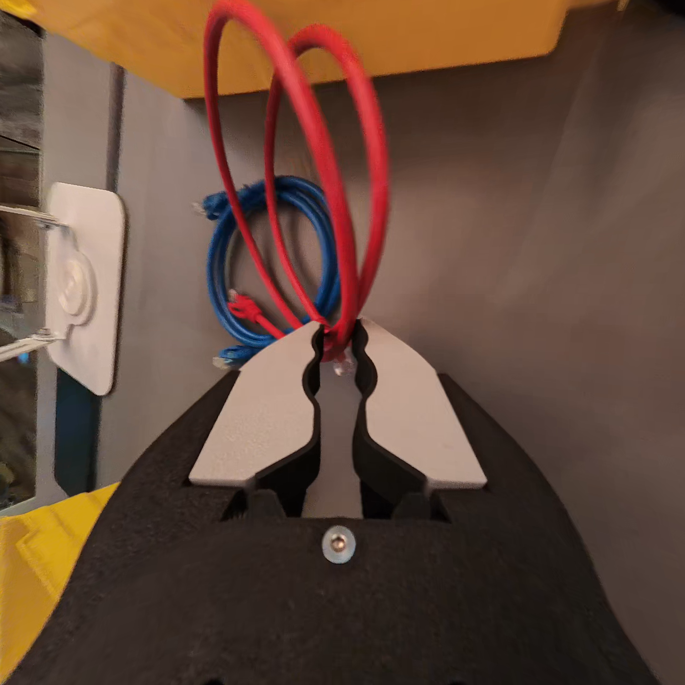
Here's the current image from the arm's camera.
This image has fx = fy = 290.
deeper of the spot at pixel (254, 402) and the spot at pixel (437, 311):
spot at pixel (437, 311)
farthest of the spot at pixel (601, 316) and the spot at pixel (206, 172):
spot at pixel (206, 172)
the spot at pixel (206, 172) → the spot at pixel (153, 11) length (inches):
4
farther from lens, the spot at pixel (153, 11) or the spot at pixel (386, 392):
spot at pixel (153, 11)
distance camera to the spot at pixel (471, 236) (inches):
6
